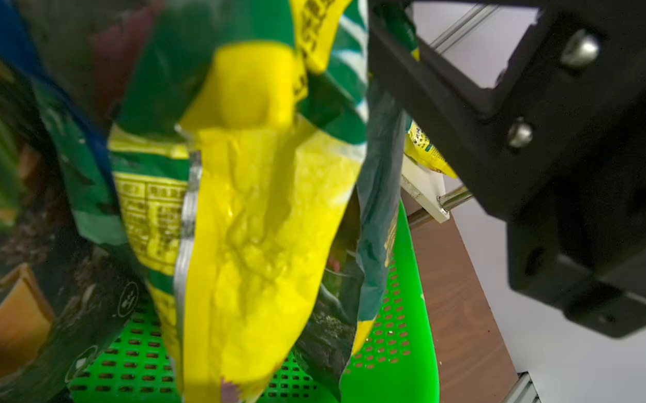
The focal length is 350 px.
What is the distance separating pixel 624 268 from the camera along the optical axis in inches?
2.52

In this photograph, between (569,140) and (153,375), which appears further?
(153,375)

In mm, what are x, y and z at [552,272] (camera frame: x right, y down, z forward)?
(52, 15, 75)

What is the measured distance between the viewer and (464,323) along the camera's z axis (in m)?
0.59

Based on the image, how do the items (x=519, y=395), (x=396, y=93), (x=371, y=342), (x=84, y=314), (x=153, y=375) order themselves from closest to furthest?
(x=396, y=93), (x=84, y=314), (x=153, y=375), (x=371, y=342), (x=519, y=395)

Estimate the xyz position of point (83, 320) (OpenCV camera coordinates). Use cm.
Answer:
(-8.9, 4.2, 13.6)

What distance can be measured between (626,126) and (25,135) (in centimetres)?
14.9

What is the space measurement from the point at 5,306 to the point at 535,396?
2.726 ft

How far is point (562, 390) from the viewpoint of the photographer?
64.2 centimetres

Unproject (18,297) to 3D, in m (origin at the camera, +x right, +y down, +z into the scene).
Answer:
(-0.087, 0.026, 0.106)

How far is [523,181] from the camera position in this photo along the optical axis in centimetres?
8.7

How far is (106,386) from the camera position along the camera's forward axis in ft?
0.67

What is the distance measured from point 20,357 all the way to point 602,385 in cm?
83.5

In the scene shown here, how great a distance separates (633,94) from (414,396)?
254mm

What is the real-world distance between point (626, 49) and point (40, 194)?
0.15 m

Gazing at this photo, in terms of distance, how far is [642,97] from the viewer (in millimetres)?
65

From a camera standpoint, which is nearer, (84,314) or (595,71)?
(595,71)

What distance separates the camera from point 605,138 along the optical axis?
0.07 metres

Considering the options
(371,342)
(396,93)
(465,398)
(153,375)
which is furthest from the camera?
(465,398)

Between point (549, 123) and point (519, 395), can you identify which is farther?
point (519, 395)

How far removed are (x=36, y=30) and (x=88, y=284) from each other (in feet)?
0.29

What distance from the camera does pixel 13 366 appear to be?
11.4 centimetres

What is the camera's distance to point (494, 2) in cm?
7.4
